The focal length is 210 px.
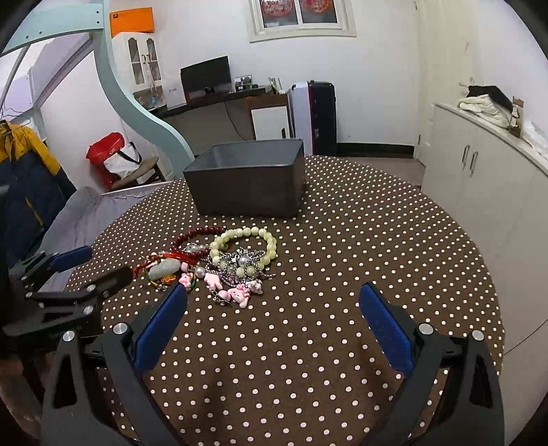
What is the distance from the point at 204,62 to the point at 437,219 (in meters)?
2.195

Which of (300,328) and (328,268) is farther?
(328,268)

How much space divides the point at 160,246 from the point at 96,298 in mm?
147

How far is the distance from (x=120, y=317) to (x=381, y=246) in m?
0.278

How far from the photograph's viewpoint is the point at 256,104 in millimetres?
1370

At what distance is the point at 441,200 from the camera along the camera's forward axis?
936 mm

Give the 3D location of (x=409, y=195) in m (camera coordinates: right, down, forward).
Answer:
(0.189, -0.039, 0.256)

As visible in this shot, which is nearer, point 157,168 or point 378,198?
point 378,198

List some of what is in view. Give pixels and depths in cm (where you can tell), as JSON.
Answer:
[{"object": "red bead bracelet", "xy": [192, 235]}, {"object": "round table", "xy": [377, 240], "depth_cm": 20.5}, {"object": "dark grey open box", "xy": [248, 183], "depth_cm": 23.6}, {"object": "pale green bead bracelet", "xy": [245, 246]}]

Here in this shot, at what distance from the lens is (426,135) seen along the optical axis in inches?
64.40

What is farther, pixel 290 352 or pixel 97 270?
pixel 97 270

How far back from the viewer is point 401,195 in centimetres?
25.9

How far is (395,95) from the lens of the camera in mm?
1643

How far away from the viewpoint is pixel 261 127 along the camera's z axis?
4.866 feet

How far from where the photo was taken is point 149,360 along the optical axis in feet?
0.202

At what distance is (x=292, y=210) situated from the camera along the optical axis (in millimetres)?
248

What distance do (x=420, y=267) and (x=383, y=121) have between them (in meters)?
2.234

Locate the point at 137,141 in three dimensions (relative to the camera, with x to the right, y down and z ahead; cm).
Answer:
(-127.9, -76.9, 162.5)
